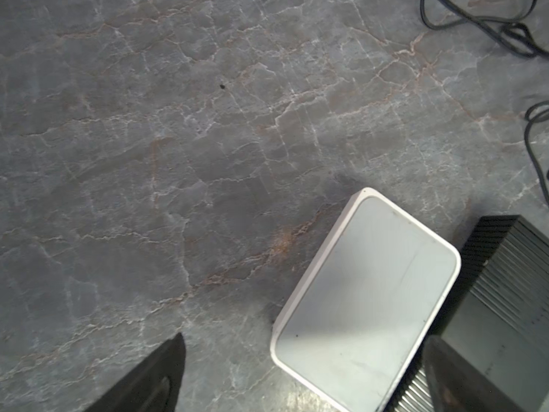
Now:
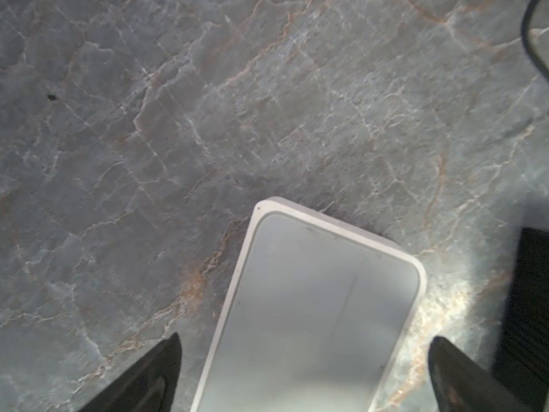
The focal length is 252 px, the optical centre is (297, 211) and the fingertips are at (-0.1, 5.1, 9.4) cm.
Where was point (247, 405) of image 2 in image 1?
[321, 335]
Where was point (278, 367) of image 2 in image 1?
[348, 311]
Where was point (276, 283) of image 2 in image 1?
[364, 245]
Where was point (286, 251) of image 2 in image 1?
[375, 224]
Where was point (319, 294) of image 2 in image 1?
[391, 259]
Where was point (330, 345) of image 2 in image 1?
[391, 298]
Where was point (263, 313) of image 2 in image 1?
[349, 265]
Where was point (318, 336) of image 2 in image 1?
[383, 292]
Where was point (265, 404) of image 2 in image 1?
[335, 335]
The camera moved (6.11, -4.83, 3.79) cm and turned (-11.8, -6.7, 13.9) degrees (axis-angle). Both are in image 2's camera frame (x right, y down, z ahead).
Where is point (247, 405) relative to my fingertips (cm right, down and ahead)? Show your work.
Match in image 1: (321, 335)
Lens distortion: small
Without the rotation = (321, 335) rotated by (11.8, 6.7, -13.9) degrees = (370, 266)
Shift in y = 266 − 405 = -139 px
Pixels from centre = 266 − 211 = 55 px
Depth = (focal length × move down − pixels from centre × move ahead) ÷ shift = (252 × (-4.83) − 55 × 3.79) ÷ (-139) = (-1217.16 − 208.45) ÷ (-139) = -1425.61 ÷ (-139) = 10.3 cm
Right of the camera ≈ -2.1 cm
Down from the camera ≈ 7.4 cm
From the fingertips = (right, down, depth) − fingertips = (-2.1, 7.4, 10.3) − (-0.1, 5.1, 9.4) = (-2.0, 2.3, 0.9) cm
Between the fingers? no
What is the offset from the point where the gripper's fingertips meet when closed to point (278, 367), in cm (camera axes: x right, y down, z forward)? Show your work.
Match in image 1: (348, 311)
Lens distortion: small
Without the rotation = (348, 311) rotated by (11.8, 6.7, -13.9) degrees = (392, 239)
Shift in y = 239 − 367 = -128 px
Pixels from centre = 239 − 211 = 28 px
Depth = (focal length × move down − pixels from centre × move ahead) ÷ shift = (252 × (-4.83) − 28 × 3.79) ÷ (-128) = (-1217.16 − 106.12) ÷ (-128) = -1323.28 ÷ (-128) = 10.3 cm
Right of the camera ≈ -0.8 cm
Down from the camera ≈ 5.9 cm
From the fingertips = (right, down, depth) − fingertips = (-0.8, 5.9, 10.3) − (-0.1, 5.1, 9.4) = (-0.7, 0.8, 0.9) cm
Between the fingers? maybe
